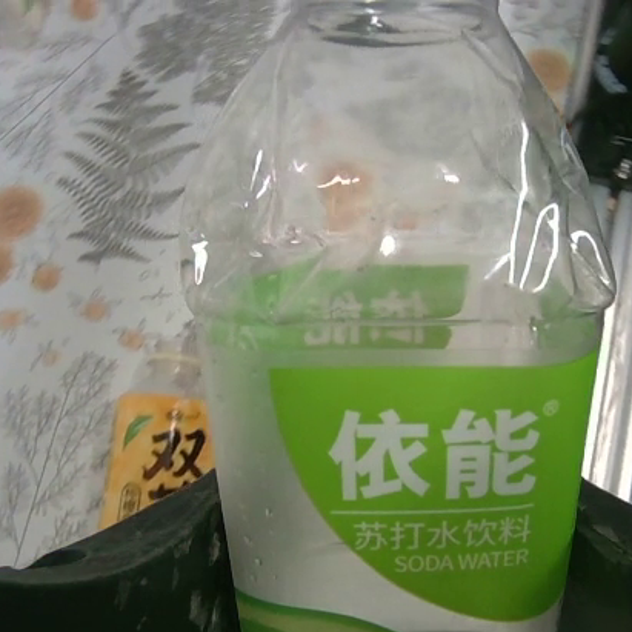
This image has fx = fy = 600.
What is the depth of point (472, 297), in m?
0.070
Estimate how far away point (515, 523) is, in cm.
7.7
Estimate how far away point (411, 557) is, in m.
0.077
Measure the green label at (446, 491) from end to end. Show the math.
Physical size ≈ 3.7 cm
Edge pixels: (311, 497), (578, 487)
Size in the image = √((578 - 311)² + (497 - 487)²) = 267 px
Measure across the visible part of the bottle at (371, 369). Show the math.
Physical size ≈ 5.0 cm
Edge pixels: (206, 369), (594, 369)
Size in the image = 594 - 206 = 388 px
